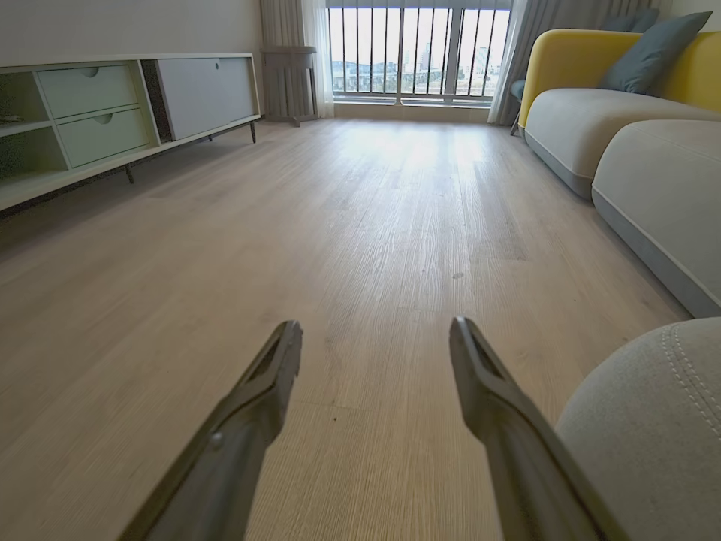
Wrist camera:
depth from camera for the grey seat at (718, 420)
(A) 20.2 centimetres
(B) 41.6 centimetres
(A) 20.2 centimetres

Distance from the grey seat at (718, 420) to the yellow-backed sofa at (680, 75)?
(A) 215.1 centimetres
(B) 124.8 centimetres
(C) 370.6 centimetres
(A) 215.1 centimetres

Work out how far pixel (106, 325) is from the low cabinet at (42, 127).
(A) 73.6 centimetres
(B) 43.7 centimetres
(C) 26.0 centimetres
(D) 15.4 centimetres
(A) 73.6 centimetres

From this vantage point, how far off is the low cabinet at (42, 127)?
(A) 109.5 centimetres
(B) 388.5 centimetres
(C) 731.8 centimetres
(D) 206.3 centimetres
(A) 109.5 centimetres

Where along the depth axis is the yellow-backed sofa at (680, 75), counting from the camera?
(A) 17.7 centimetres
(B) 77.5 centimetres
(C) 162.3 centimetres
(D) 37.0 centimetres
(C) 162.3 centimetres

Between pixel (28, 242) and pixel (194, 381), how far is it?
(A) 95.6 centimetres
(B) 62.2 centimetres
(A) 95.6 centimetres

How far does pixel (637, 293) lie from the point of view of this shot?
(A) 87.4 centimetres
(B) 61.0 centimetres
(A) 87.4 centimetres

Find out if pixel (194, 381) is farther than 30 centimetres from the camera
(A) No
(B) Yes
(B) Yes

